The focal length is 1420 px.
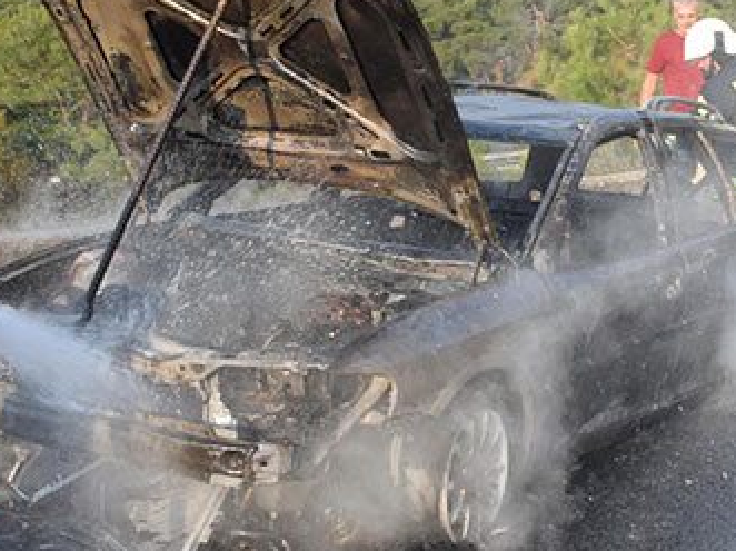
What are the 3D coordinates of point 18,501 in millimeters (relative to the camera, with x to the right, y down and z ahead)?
(-1086, 706, 4657)

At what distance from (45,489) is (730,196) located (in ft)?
10.7

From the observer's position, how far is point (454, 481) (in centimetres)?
448

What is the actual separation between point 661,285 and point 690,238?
0.39 meters

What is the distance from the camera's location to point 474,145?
6088 mm

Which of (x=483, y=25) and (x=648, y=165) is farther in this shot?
(x=483, y=25)

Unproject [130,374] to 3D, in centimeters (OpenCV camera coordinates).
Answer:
(-70, 29, 438)

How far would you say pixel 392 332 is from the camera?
14.1 feet

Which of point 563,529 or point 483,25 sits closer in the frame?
point 563,529

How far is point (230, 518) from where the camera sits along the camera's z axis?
166 inches

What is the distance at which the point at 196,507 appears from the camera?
431 centimetres

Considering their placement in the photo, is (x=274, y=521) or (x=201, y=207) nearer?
(x=274, y=521)

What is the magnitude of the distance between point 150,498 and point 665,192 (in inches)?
98.7

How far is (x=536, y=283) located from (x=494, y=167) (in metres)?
2.41

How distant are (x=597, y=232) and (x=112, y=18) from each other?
203 cm

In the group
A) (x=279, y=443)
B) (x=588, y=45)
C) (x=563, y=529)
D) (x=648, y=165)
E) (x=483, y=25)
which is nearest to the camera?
(x=279, y=443)

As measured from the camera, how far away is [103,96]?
5.48 meters

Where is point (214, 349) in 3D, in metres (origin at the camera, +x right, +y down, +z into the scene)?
(-0.47, 0.23, 4.50)

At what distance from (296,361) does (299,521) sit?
463 millimetres

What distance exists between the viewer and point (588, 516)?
5002mm

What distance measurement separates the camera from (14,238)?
8.18 m

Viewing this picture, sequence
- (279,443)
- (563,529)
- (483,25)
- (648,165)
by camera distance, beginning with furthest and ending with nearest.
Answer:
1. (483,25)
2. (648,165)
3. (563,529)
4. (279,443)

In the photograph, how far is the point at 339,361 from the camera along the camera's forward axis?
410cm
